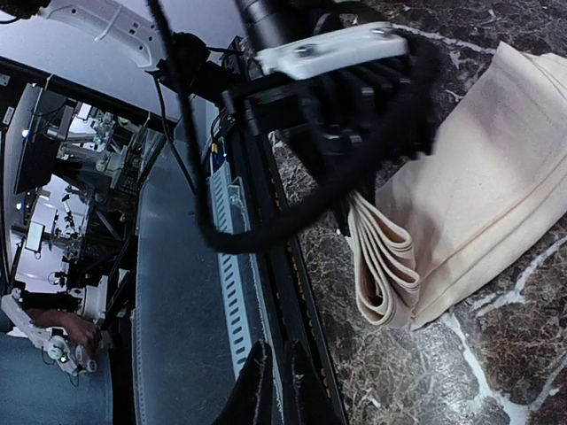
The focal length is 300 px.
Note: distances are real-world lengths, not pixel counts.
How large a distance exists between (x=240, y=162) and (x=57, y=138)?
2.424 ft

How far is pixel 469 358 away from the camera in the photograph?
0.435 feet

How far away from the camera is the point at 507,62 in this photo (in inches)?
5.73

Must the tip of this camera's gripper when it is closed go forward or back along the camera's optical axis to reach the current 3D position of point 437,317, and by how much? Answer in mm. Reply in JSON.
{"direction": "forward", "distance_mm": 63}

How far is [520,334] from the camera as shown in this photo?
0.376 ft

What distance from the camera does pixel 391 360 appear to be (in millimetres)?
170

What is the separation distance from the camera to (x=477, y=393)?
121 millimetres

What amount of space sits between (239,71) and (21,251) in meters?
3.691

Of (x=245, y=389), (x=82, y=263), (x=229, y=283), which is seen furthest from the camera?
(x=82, y=263)

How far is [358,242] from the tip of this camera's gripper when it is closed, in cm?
9.3

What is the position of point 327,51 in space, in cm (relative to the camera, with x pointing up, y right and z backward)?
(4.6, 1.5, -7.7)

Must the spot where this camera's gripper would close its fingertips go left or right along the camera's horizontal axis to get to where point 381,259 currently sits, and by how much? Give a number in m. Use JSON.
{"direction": "right", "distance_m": 0.055}

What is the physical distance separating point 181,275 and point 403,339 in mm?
362

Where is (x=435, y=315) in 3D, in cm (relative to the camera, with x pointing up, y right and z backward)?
(-6.2, 9.6, -15.7)

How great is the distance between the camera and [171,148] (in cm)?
69.9

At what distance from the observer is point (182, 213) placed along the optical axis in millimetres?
517

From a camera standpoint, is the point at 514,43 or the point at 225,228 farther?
the point at 225,228

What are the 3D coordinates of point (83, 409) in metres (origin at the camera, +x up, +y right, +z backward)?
(-0.538, -0.522, -0.593)

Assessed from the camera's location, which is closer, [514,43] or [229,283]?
[514,43]

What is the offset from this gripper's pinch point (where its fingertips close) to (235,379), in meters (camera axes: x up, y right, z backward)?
(-0.120, -0.041, -0.186)

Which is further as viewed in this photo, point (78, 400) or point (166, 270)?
point (78, 400)

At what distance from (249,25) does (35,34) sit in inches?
26.65

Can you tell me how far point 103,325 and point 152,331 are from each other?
45.5cm

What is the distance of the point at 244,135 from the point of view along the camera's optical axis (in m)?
0.414

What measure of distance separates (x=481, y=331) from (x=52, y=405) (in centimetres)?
93.7

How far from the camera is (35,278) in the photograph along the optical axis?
276.5cm

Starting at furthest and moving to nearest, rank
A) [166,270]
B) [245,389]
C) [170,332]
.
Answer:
[166,270]
[170,332]
[245,389]
